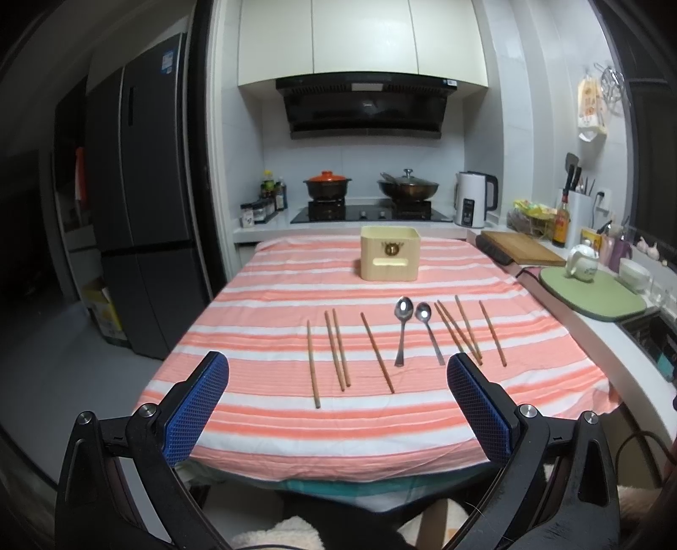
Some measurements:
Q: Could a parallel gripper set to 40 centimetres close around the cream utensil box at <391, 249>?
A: Yes
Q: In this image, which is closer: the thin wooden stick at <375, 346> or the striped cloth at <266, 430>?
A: The striped cloth
